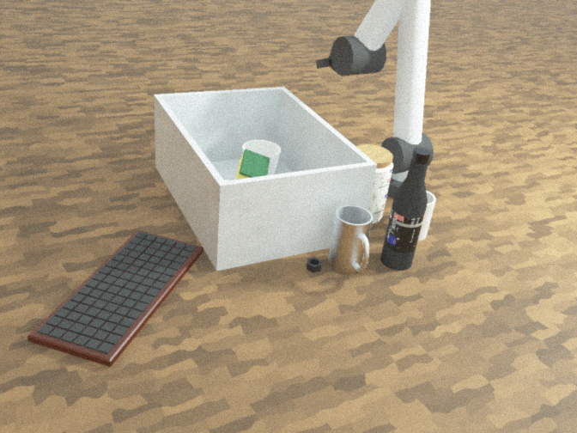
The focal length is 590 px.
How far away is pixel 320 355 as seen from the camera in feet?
2.900

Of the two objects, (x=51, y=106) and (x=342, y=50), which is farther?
(x=51, y=106)

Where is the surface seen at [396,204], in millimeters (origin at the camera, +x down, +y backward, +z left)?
(-20, -1031, -190)

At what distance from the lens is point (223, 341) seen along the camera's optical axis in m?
0.890

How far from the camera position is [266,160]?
122.0 cm

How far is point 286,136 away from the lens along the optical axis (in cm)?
136.8

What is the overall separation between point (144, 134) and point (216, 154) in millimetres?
222

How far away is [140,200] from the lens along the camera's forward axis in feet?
3.958

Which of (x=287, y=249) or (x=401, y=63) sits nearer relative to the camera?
(x=287, y=249)

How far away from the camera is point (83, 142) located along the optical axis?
1.401 m

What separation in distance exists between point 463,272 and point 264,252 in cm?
37.8

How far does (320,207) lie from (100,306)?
0.406 m

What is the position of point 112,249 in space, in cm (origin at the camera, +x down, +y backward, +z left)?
(5.8, -105.8, 31.1)

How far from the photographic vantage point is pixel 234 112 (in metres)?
1.333

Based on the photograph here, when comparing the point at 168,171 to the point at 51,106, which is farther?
the point at 51,106

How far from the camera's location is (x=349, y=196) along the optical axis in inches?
42.48

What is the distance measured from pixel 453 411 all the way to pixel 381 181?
19.04 inches

